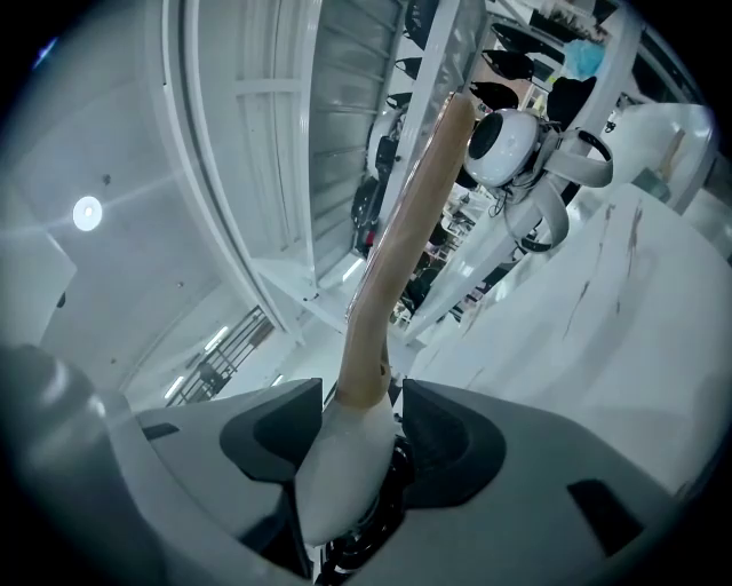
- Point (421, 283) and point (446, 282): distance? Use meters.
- 0.41 m
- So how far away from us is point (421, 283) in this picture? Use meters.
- 1.38 m
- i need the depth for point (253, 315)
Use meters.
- 3.73 m
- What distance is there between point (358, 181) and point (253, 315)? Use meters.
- 3.95 m
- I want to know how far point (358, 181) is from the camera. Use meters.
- 1.11 m
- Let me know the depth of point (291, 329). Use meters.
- 3.22 m
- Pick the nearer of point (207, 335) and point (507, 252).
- point (507, 252)
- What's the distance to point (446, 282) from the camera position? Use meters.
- 0.98 m
